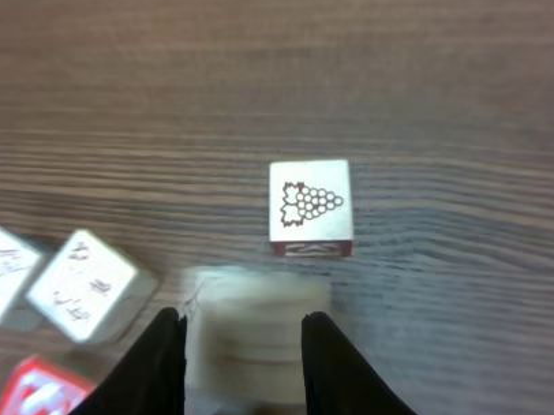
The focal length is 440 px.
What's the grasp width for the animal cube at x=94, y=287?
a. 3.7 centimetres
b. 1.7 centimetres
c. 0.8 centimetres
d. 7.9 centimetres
a
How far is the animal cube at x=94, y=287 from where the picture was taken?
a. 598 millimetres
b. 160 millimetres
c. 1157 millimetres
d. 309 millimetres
b
